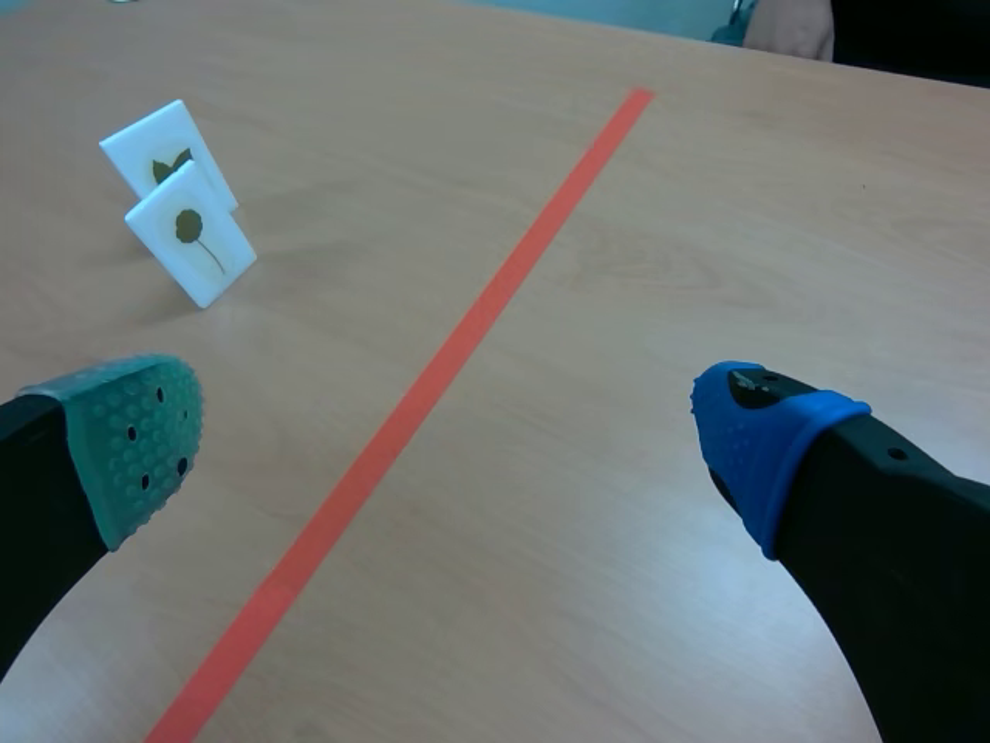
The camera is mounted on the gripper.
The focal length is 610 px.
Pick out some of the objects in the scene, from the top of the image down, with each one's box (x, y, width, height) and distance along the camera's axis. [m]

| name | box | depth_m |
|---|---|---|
| red tape strip | [145, 88, 508, 655] | 0.282 |
| white tile | [101, 101, 136, 110] | 0.416 |
| white tile | [125, 159, 132, 149] | 0.388 |

